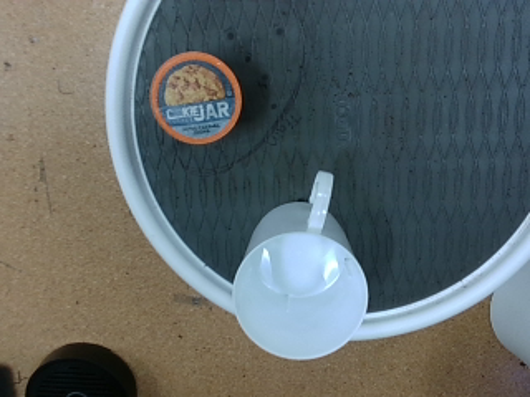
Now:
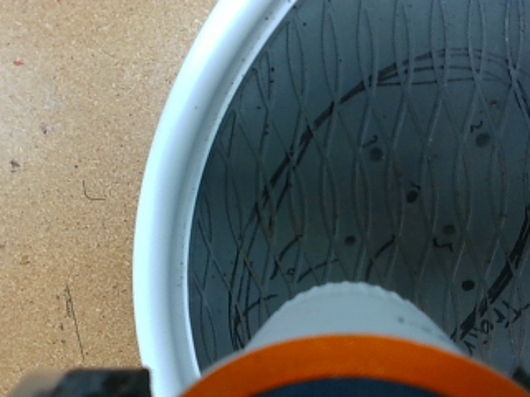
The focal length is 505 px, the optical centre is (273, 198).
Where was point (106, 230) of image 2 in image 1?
[73, 117]
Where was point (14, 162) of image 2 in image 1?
[7, 63]
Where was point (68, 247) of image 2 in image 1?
[44, 128]
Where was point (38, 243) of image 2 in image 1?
[22, 125]
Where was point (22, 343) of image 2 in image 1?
[4, 201]
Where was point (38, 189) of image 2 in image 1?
[24, 84]
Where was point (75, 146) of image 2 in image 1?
[54, 53]
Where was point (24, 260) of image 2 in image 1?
[9, 137]
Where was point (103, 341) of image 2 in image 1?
[67, 200]
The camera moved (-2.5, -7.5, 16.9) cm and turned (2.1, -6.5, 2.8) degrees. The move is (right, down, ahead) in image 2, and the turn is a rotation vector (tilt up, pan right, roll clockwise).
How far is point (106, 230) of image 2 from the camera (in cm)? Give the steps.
Same point in image 1: (73, 117)
Lens distortion: small
Without the rotation = (73, 117) rotated by (-2.1, 6.5, -2.8) degrees = (134, 147)
Shift in y = 147 - 230 = -83 px
Pixels from centre = 147 - 198 = -51 px
Depth = (focal length × move down - pixels from centre × move ahead) / shift = (505 × (-7.5) - (-51) × 16.9) / (-83) = (-3787.5 - (-861.9)) / (-83) = -2925.6 / (-83) = 35.2 cm
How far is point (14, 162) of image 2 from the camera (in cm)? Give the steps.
Same point in image 1: (7, 63)
Lens distortion: small
Without the rotation = (7, 63) rotated by (-2.1, 6.5, -2.8) degrees = (73, 100)
Shift in y = 100 - 162 = -62 px
Pixels from centre = 100 - 198 = -98 px
Depth = (focal length × move down - pixels from centre × move ahead) / shift = (505 × (-7.5) - (-98) × 16.9) / (-62) = (-3787.5 - (-1656.2)) / (-62) = -2131.3 / (-62) = 34.4 cm
